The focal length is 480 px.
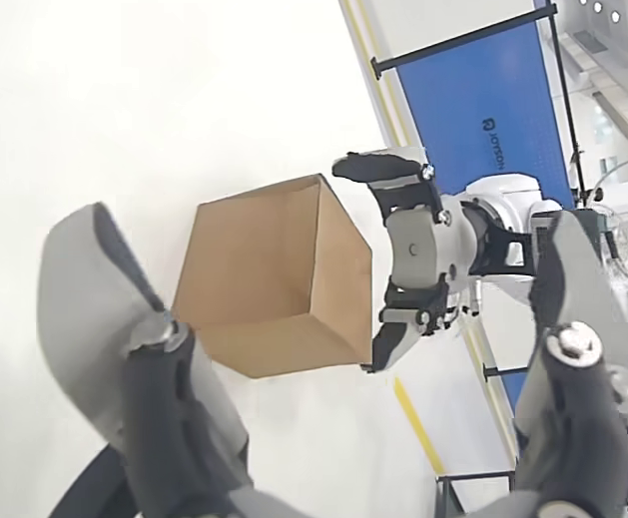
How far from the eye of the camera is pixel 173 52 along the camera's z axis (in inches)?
11.56

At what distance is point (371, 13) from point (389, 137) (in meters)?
0.78

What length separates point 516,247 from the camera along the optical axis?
367mm

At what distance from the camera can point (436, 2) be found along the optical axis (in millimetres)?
2663

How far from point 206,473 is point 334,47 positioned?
23.23 inches

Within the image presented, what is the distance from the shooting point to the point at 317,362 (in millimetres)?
285

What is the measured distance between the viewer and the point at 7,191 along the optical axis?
0.19 m

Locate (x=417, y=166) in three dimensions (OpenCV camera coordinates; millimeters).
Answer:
(64, -58, 292)

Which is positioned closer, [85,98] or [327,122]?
[85,98]

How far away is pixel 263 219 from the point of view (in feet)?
0.88

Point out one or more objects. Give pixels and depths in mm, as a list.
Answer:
- carton (269,291): 245 mm

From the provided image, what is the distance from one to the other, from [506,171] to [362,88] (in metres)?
2.76

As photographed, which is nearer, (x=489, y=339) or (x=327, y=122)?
(x=327, y=122)

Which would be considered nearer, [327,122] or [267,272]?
[267,272]

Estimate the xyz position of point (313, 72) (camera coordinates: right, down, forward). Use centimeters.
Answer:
(-0.2, -19.8, 50.0)

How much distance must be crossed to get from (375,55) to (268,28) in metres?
2.85

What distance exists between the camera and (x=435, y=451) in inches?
103.13

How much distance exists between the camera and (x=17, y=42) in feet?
0.66
